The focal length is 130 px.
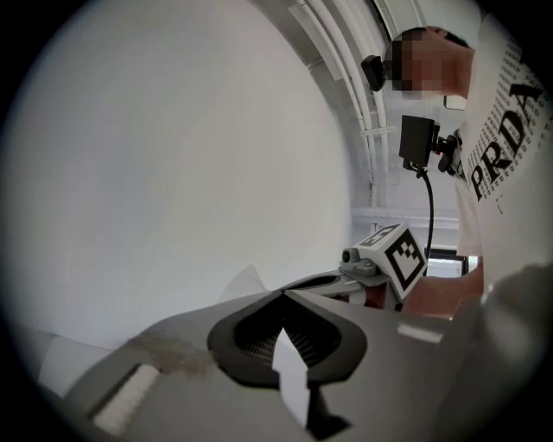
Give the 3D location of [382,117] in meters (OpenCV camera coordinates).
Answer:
(1.249, -1.265, 1.062)

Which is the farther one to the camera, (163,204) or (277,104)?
(277,104)

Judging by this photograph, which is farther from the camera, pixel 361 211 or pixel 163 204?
pixel 361 211

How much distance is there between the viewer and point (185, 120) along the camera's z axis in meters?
0.31

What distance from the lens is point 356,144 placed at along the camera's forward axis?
1.80 metres

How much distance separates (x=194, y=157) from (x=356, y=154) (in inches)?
97.03

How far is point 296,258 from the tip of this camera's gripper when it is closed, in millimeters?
763

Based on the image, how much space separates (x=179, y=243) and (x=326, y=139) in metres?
1.43

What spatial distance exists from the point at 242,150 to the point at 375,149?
6.536ft

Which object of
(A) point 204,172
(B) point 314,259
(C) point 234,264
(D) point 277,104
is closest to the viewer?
(A) point 204,172

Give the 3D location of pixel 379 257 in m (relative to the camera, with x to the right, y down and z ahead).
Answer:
(0.112, 0.039, 0.121)

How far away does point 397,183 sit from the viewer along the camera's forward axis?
1.81 m

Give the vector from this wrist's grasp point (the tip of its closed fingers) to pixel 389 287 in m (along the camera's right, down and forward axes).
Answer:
(0.116, 0.020, 0.002)

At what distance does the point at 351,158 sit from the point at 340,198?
1061mm

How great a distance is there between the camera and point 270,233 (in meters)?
0.65

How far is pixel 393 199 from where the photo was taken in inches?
71.14

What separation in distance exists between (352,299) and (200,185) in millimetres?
478

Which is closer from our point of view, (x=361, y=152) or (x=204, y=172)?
(x=204, y=172)

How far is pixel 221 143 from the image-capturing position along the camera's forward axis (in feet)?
1.39

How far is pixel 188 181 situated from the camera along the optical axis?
0.36 meters

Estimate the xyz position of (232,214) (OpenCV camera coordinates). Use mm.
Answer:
(-179, -30, 484)

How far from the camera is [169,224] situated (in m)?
0.32

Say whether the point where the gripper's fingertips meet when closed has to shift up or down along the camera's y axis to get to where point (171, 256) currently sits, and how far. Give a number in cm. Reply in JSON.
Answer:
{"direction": "down", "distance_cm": 5.2}

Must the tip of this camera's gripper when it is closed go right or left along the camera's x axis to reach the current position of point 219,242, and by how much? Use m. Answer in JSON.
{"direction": "left", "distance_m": 0.226}

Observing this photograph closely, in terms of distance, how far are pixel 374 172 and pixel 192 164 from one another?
8.224 ft

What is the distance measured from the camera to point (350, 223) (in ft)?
6.46

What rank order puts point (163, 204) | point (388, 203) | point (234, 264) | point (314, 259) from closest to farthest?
point (163, 204) < point (234, 264) < point (314, 259) < point (388, 203)
